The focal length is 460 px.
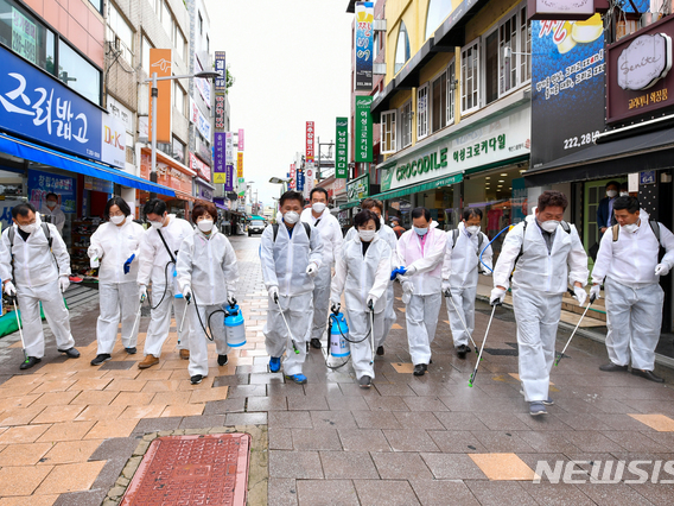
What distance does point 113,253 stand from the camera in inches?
210

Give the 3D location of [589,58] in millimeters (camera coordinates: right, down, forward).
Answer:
(4201, -3234, 7669)

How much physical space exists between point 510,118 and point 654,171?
14.6ft

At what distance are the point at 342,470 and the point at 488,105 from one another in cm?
1072

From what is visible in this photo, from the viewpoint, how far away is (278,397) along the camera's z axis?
4.17 m

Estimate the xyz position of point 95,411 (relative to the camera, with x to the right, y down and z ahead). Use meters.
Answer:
(-2.03, 1.33, 3.81)

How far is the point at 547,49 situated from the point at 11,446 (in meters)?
9.96

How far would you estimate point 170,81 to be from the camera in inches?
800

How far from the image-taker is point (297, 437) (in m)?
3.35

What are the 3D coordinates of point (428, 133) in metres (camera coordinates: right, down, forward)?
(3.18, -4.13, 15.86)

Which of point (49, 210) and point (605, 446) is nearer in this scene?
point (605, 446)

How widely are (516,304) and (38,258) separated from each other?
16.7 ft

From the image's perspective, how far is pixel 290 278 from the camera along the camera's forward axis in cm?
457

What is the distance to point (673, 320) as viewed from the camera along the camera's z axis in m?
6.56

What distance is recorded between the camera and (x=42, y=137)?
9.57 meters

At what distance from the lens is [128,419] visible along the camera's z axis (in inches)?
144

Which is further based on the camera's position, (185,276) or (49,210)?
(49,210)

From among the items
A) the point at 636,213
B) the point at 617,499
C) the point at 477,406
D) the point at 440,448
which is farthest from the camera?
the point at 636,213

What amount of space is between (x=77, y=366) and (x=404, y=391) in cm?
361

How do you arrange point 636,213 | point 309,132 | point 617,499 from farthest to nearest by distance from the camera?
1. point 309,132
2. point 636,213
3. point 617,499

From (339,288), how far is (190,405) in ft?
6.08

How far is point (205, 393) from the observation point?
14.0ft

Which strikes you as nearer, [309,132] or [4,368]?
[4,368]
